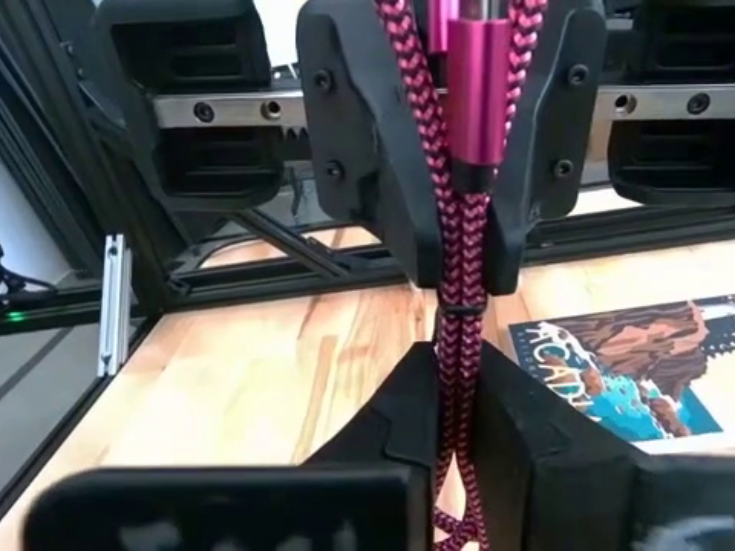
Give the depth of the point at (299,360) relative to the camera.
46.7 cm
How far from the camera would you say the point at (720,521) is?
3.4 cm
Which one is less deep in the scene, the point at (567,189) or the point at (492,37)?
the point at (492,37)
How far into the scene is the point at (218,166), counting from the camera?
15.8 cm
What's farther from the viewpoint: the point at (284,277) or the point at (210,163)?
the point at (284,277)
